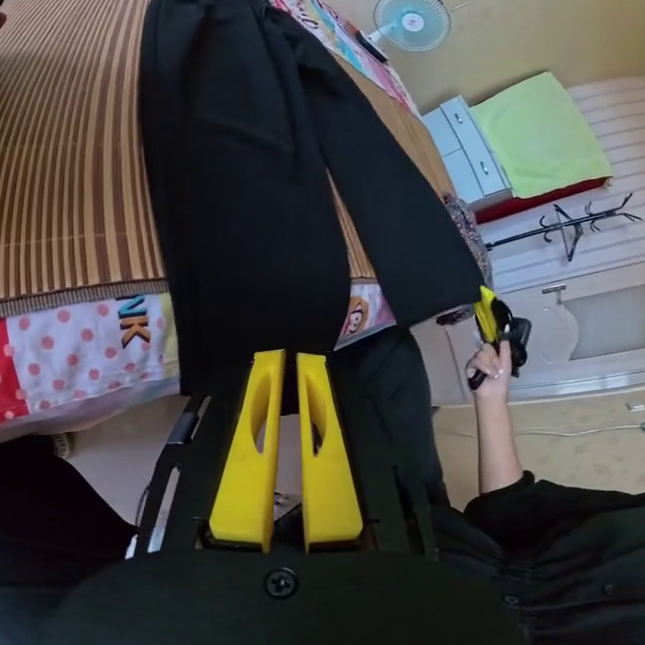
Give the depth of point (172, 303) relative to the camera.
About 20.8 centimeters.
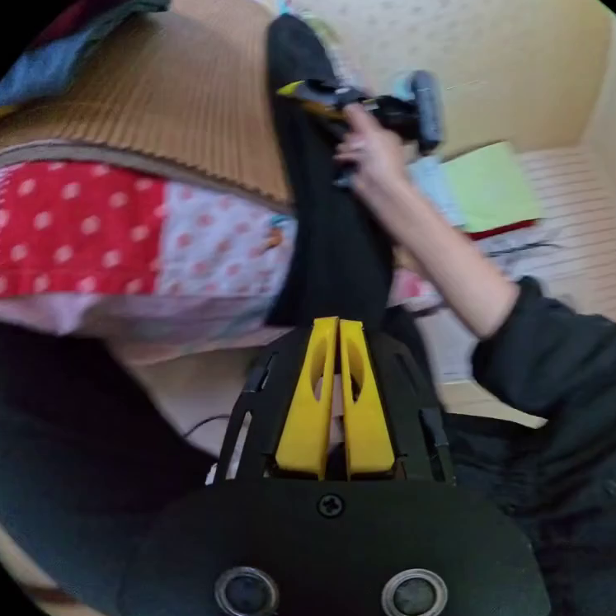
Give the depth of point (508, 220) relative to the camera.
About 155.1 centimeters.
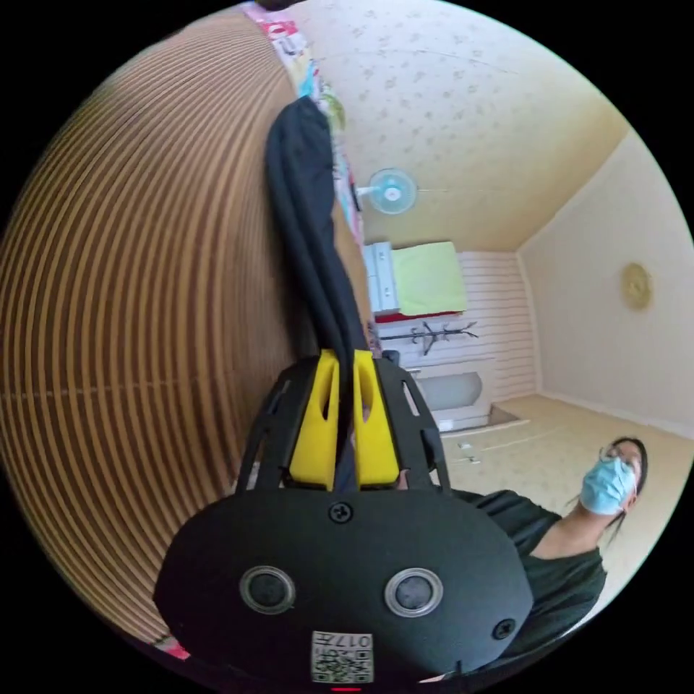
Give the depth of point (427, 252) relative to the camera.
About 220.5 centimeters.
